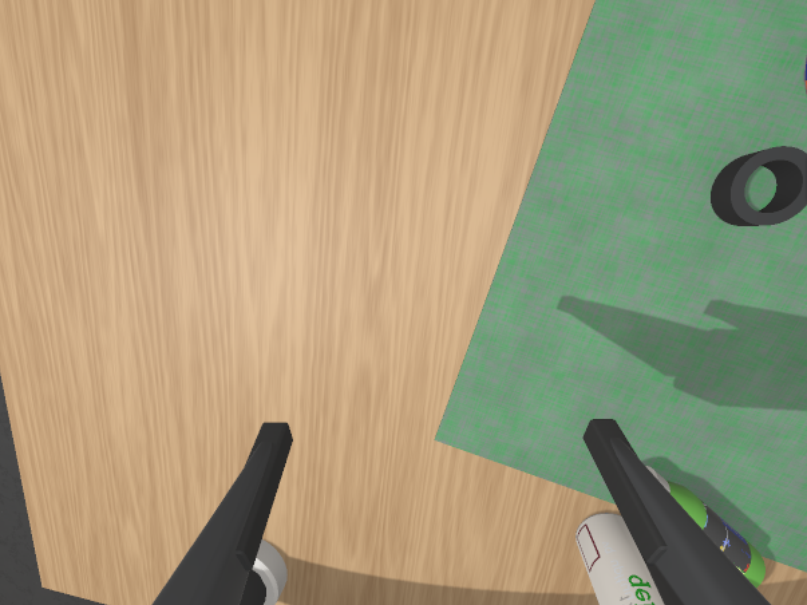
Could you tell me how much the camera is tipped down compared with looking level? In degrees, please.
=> 75
